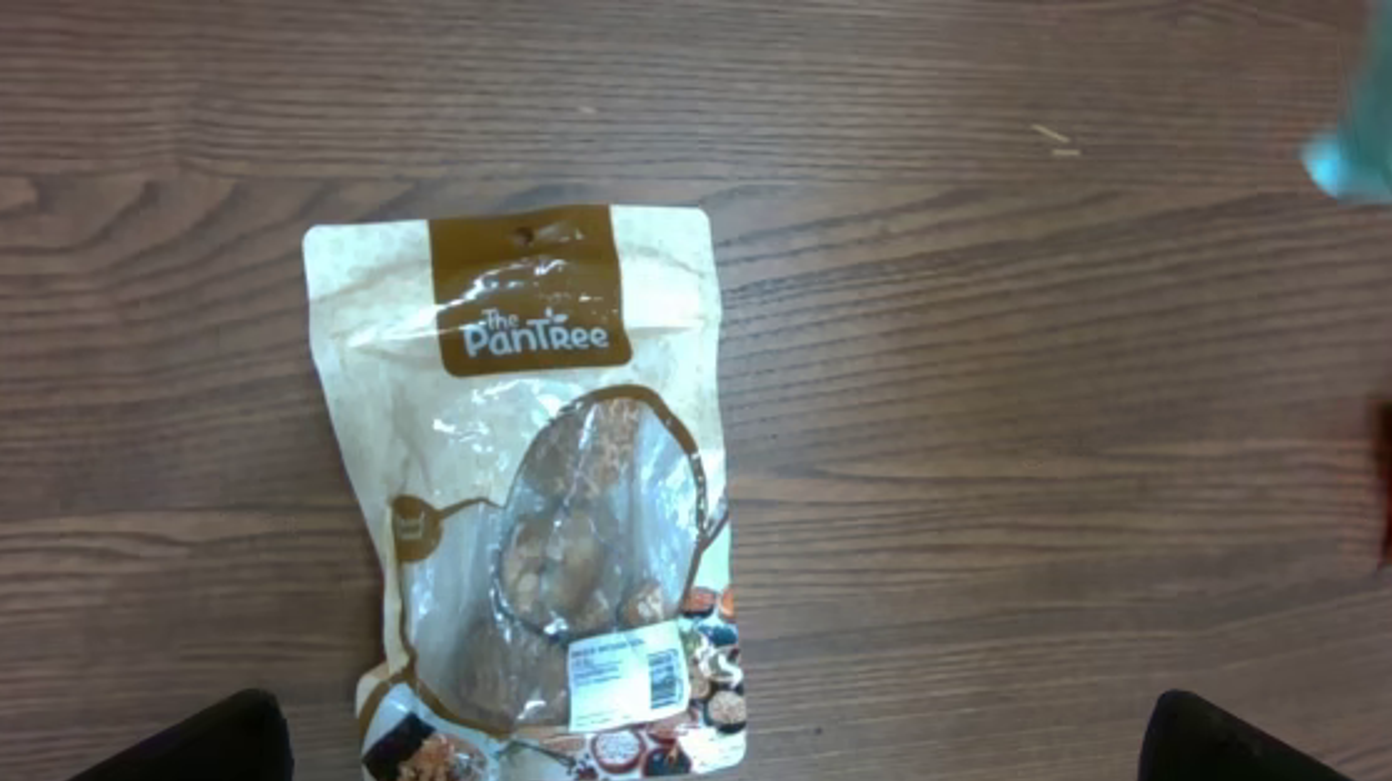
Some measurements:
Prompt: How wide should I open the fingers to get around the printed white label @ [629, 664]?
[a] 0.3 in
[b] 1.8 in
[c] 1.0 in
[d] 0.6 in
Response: [b]

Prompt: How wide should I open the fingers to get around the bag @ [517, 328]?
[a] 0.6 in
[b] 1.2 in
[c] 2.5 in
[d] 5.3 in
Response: [d]

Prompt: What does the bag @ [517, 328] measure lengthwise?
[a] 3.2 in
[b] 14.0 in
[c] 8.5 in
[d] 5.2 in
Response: [c]

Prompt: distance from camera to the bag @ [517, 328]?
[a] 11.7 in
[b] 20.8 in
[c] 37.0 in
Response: [a]

